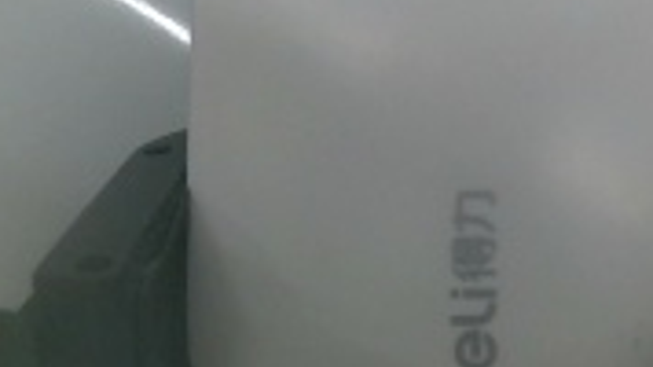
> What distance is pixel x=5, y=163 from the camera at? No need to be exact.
Depth: 5 in.
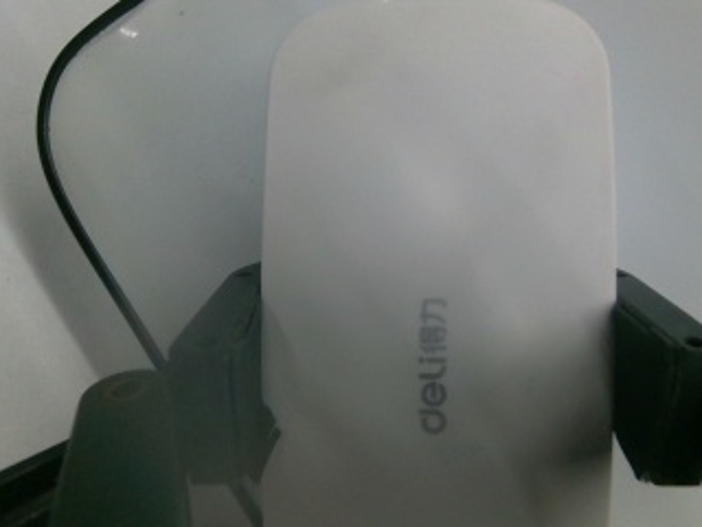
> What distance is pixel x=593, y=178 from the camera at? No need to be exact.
Depth: 3 in.
